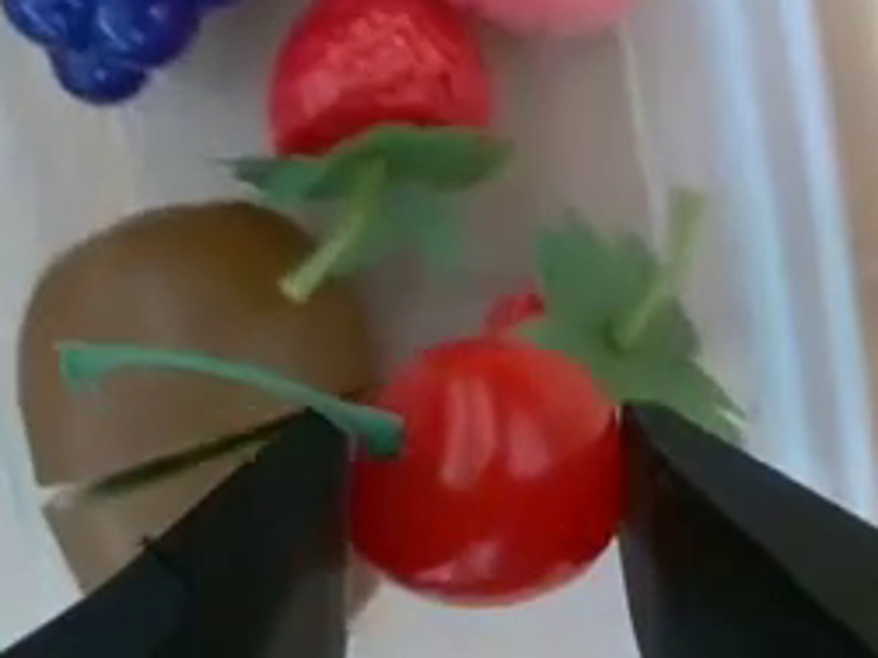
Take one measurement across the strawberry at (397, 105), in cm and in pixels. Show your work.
Actual size ≈ 3.5 cm
Endpoints: (236, 164), (486, 73)
Size in the image = √((486 - 236)² + (164 - 73)²) = 266 px
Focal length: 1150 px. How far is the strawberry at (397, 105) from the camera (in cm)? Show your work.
Depth = focal length · actual size / size in the image = 1150 · 3.5 / 266 = 15.1 cm
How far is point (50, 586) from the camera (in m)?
0.21
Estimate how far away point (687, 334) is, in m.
0.17
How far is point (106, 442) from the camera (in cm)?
15.0
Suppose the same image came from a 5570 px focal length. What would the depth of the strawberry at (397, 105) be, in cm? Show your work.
Depth = focal length · actual size / size in the image = 5570 · 3.5 / 266 = 73.3 cm
